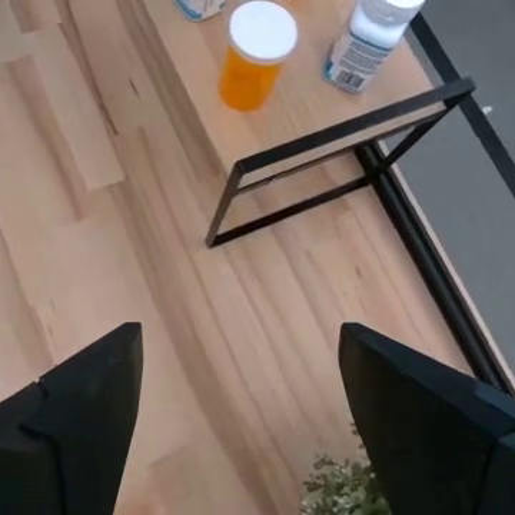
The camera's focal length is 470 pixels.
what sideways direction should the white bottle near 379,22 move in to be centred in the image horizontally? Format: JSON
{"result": "left"}
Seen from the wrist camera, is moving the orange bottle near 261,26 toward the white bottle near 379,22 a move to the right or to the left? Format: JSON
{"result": "right"}
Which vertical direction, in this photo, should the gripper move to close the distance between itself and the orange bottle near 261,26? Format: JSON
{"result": "up"}
